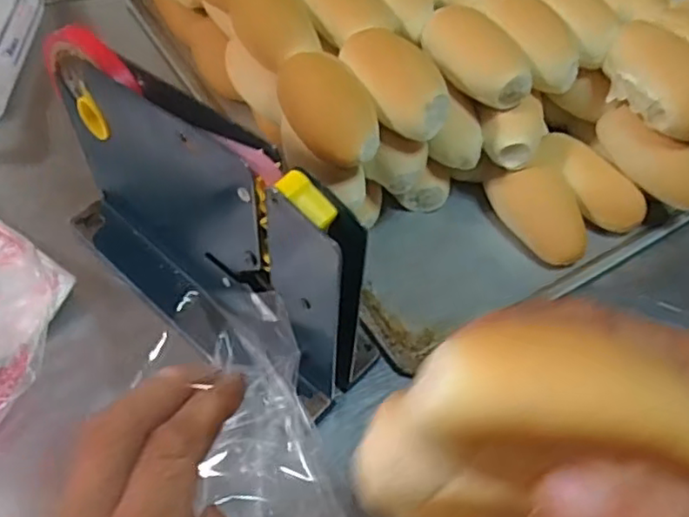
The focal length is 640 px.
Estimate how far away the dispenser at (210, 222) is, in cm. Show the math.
Edge pixels: (48, 36), (317, 419)
Actual size ≈ 24.5 cm
Size in pixels = sqrt((317 - 48)^2 + (419 - 36)^2) = 468 px
Distance from the camera = focal length * actual size / size in pixels = 640 * 24.5 / 468 = 33.5 cm
